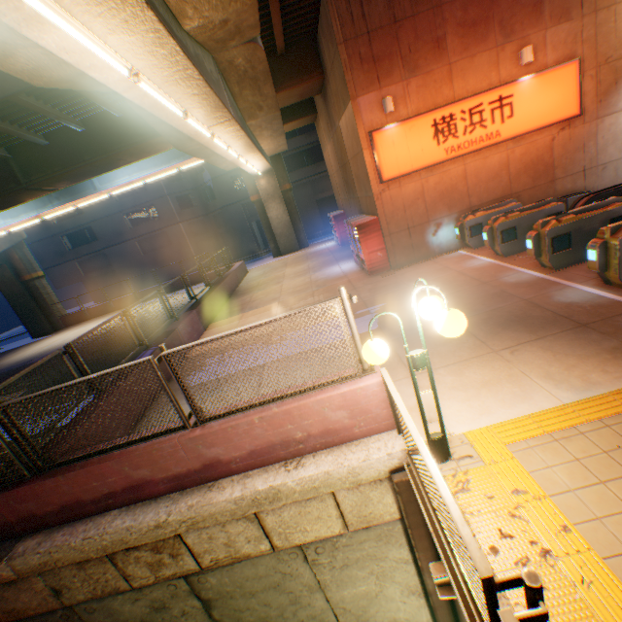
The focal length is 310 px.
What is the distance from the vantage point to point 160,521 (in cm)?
434

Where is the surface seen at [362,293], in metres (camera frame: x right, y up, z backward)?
(1.71, 0.57, -10.42)

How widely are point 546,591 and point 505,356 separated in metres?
3.42

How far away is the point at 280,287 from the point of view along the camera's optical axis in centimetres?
1516

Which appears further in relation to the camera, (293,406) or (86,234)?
(86,234)

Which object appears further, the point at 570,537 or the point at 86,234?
the point at 86,234

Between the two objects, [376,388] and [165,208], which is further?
[165,208]

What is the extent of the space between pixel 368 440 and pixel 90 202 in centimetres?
2318

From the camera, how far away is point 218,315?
13.9 meters

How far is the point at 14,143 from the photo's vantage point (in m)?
12.7

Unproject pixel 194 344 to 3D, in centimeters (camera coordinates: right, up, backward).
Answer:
(-147, -42, -392)

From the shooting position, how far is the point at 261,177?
74.9 ft

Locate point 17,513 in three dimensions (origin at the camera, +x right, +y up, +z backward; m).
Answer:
(-4.42, -3.05, -4.69)

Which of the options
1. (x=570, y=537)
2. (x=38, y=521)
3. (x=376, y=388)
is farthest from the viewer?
(x=38, y=521)

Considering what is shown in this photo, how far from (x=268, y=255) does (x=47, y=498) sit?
28.6 metres

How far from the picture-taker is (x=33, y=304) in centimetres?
2534

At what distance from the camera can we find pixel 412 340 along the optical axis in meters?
6.62

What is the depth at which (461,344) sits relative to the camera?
593 cm

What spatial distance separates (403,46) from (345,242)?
36.6ft

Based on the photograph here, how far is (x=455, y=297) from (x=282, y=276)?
36.1 ft

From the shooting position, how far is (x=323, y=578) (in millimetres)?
5156

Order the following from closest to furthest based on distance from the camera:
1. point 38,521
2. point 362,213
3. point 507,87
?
point 38,521, point 507,87, point 362,213

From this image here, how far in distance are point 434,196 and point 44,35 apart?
34.6 ft
